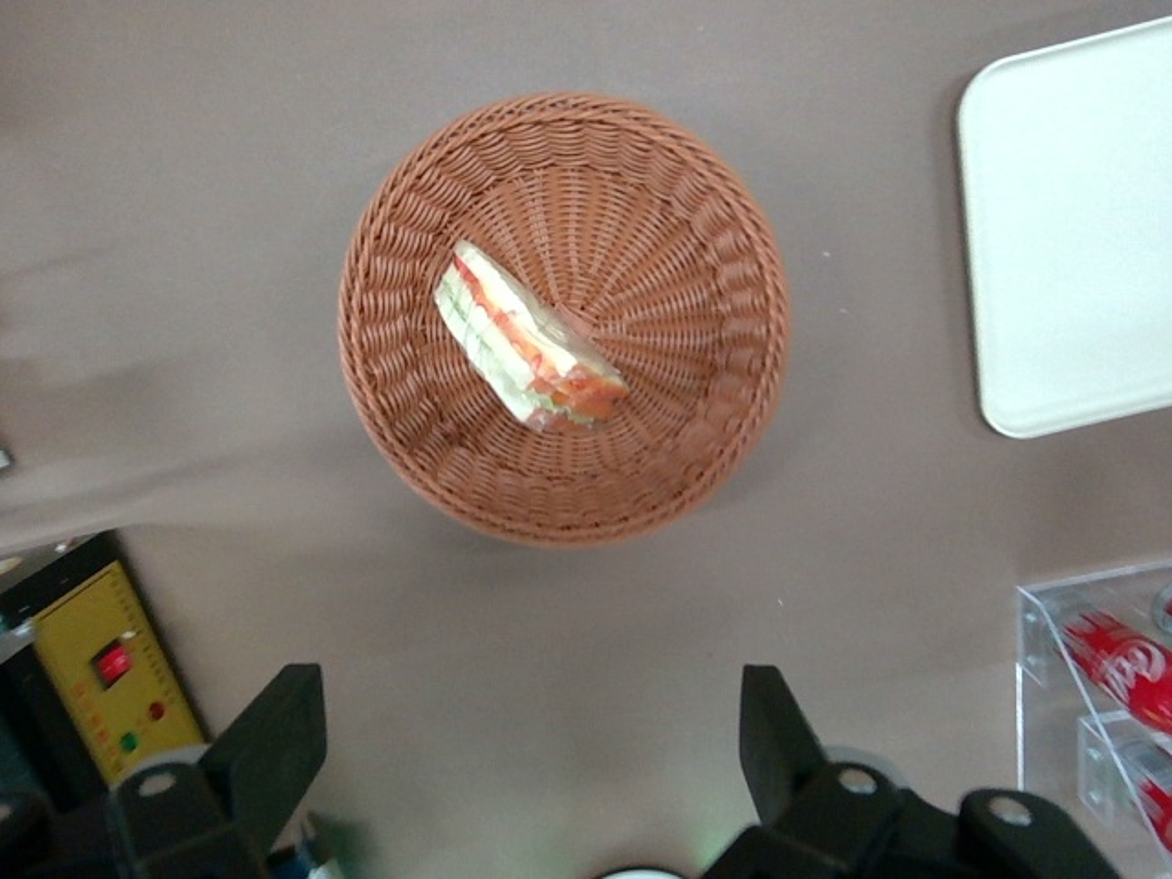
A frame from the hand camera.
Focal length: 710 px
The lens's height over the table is 51.7 centimetres.
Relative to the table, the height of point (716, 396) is 2.1 centimetres.
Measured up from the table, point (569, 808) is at 0.0 centimetres.
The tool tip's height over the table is 37.4 centimetres.
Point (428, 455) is 3.4 centimetres above the table.
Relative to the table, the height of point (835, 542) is 0.0 centimetres.
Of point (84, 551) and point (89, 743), point (84, 551) is lower.
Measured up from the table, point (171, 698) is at 2.7 centimetres.
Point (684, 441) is 1.8 centimetres above the table.
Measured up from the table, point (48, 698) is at 11.8 centimetres.
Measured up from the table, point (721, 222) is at 3.5 centimetres.
